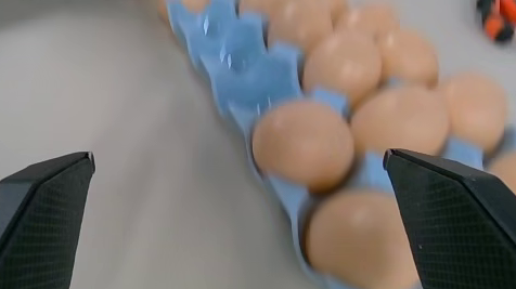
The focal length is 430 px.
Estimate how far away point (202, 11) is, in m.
0.312
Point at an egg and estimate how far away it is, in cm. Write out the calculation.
Position in the image: (302, 141)
Endpoints: (256, 124), (353, 161)
Size in pixels = √((353 − 256)² + (161 − 124)²) = 104 px
True size ≈ 4.5 cm
Distance from the camera = focal length × true size ÷ size in pixels = 430 × 4.5 ÷ 104 = 18.6 cm
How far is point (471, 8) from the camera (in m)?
0.435
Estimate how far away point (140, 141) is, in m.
0.229
